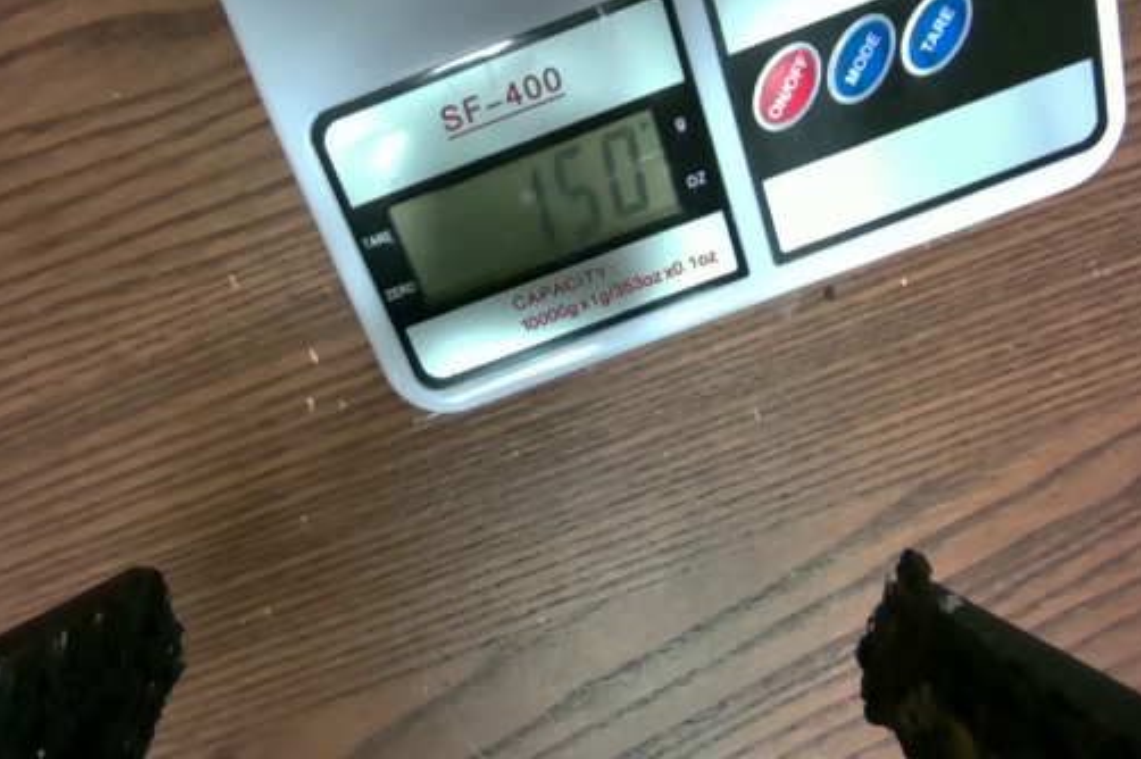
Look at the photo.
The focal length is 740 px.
Longest visible extent of the display? Report lengths in cm. Roughly is fine.

5

The display — how wide is it in reality? Report lengths in cm. Roughly is fine.

2

What's the distance from my viewpoint to the scale? Report lengths in cm. Roughly is fine.

14

